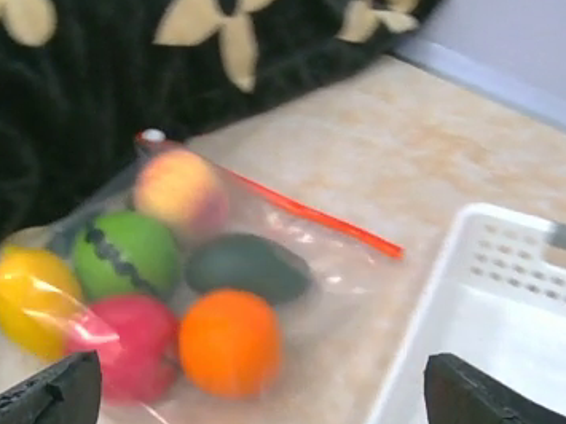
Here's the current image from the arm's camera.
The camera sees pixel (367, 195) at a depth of 592 mm.
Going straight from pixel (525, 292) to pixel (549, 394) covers 82 mm.
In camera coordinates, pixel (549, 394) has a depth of 438 mm.
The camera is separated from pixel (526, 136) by 634 mm.
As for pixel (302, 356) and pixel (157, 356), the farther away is pixel (302, 356).
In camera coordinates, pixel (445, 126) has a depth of 652 mm.
